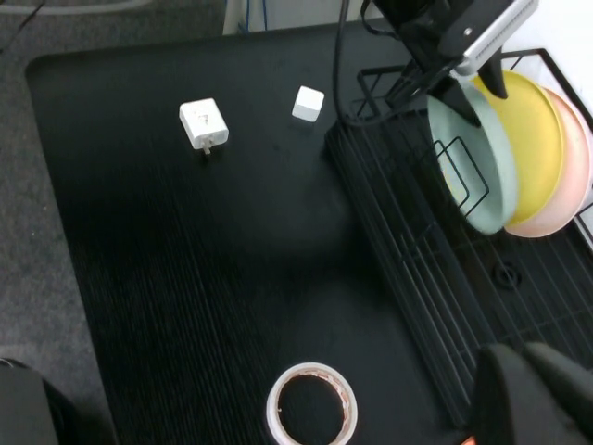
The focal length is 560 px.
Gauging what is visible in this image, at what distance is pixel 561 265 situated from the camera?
75.9 cm

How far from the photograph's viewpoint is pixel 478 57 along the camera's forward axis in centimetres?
47.8

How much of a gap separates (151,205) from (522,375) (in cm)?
60.1

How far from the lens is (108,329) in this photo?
1.907 feet

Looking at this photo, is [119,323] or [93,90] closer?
[119,323]

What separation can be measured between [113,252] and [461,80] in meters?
0.407

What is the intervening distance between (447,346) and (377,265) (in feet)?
0.411

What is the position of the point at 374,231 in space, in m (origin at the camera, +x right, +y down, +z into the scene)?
(0.101, -0.004, 0.708)

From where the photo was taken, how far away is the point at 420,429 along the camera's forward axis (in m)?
0.617

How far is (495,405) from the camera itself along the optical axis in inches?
4.04

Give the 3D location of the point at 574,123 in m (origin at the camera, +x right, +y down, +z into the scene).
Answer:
(0.304, -0.121, 0.616)

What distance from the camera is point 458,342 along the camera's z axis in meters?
0.665

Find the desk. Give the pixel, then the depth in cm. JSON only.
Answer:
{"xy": [185, 260], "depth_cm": 63.7}

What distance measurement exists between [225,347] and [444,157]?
0.352 meters

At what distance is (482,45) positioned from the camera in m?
0.470

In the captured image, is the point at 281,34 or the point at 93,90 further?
the point at 281,34

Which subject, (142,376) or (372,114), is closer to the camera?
(142,376)

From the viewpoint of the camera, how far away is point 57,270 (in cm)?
134.6
